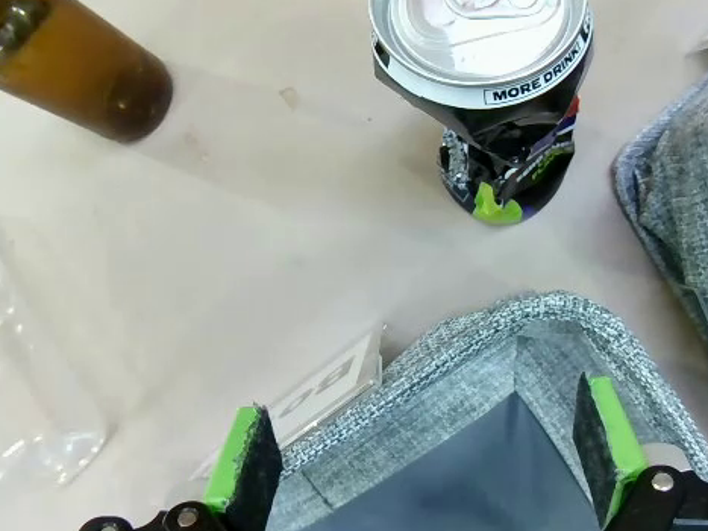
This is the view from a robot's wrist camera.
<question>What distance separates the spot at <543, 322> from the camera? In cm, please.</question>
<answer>16.3</answer>
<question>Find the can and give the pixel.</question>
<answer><481, 23></answer>
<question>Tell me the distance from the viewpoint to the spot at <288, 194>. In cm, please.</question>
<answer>26.3</answer>
